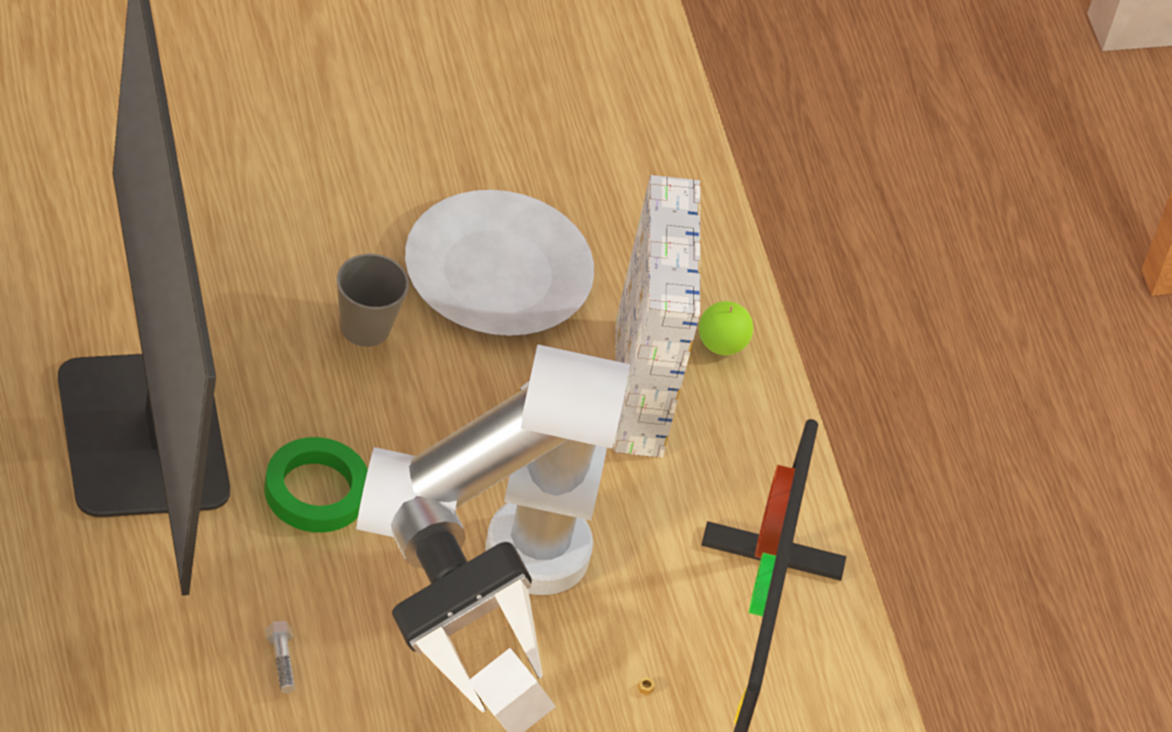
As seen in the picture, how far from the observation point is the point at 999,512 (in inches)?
223.65

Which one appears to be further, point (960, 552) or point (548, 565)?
point (960, 552)

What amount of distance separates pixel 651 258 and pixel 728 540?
0.332m

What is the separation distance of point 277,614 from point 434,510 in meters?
0.325

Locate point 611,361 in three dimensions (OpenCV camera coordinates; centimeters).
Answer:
(2.5, -0.4, 428.1)

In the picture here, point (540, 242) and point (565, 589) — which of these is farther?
point (540, 242)

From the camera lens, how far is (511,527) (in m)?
4.657

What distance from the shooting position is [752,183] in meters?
5.993

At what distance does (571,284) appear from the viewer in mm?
4921

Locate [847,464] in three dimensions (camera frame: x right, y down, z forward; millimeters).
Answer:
(349, 132, 5696)

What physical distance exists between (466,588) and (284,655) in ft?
1.073

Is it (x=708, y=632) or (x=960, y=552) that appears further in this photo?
(x=960, y=552)

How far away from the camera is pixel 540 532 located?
15.086 feet

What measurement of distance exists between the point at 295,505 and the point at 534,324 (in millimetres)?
395

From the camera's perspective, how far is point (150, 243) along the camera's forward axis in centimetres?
452.1

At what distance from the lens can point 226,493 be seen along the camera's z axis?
183.53 inches

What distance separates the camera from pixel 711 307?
4880 mm

